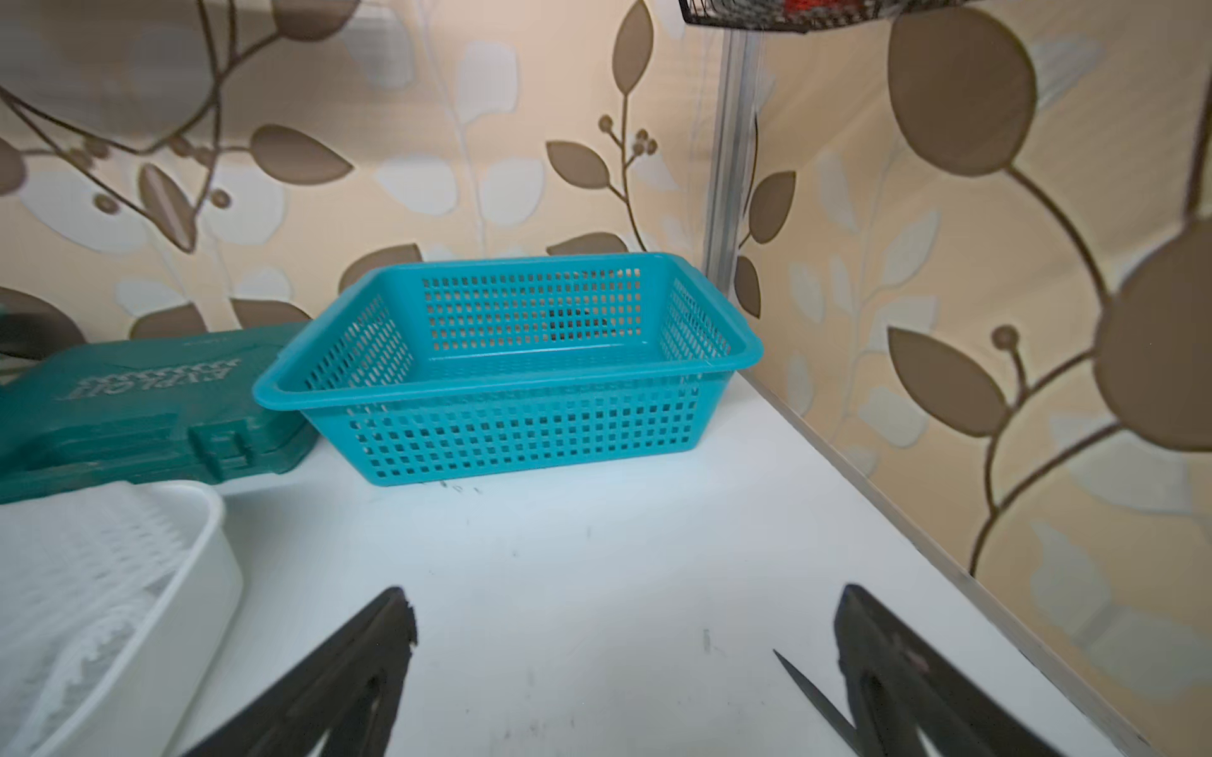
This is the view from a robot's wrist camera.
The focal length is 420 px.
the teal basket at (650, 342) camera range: 537 mm
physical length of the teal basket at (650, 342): 357 mm
